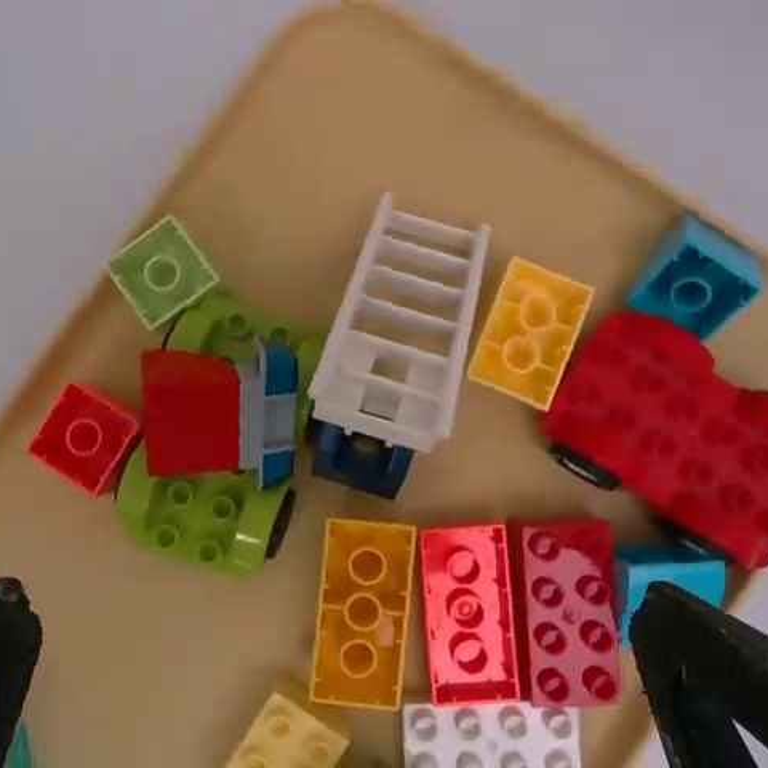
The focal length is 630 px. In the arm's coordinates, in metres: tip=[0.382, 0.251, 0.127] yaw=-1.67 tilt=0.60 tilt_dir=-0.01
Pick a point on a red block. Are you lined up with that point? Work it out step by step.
Red block: pixel (468, 615)
Going straight down, the gripper lands at: (352, 535)
Gap right in the image: about 0.042 m
Gap up in the image: about -0.030 m
Image right, in the arm's axes = (cos(yaw), sin(yaw)) = (cos(-1.67), sin(-1.67)) = (-0.099, -0.995)
Image up, in the arm's axes = (-sin(yaw), cos(yaw)) = (0.995, -0.099)
Move = gap right * image right + gap up * image up = 0.042 * (-0.099, -0.995) + (-0.030) * (0.995, -0.099) = (-0.034, -0.039) m
Target = tip + move = (0.382, 0.251) + (-0.034, -0.039) = (0.348, 0.212) m
Distance to move = sqrt((-0.034)^2 + (-0.039)^2) = 0.052 m
Lined up (within 0.02 m)? 0.052 >= 0.02, so no
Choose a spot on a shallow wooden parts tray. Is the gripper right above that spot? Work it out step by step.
Shallow wooden parts tray: pixel (332, 120)
Going straight down, the gripper lands at: (352, 535)
Gap right in the image: about -0.006 m
Gap up in the image: about 0.166 m
Image right, in the arm's axes = (cos(yaw), sin(yaw)) = (cos(-1.67), sin(-1.67)) = (-0.099, -0.995)
Image up, in the arm's axes = (-sin(yaw), cos(yaw)) = (0.995, -0.099)
Move = gap right * image right + gap up * image up = -0.006 * (-0.099, -0.995) + 0.166 * (0.995, -0.099) = (0.166, -0.010) m
Target = tip + move = (0.382, 0.251) + (0.166, -0.010) = (0.548, 0.241) m
Distance to move = sqrt(0.166^2 + (-0.010)^2) = 0.166 m
Lined up (within 0.02 m)? 0.166 >= 0.02, so no
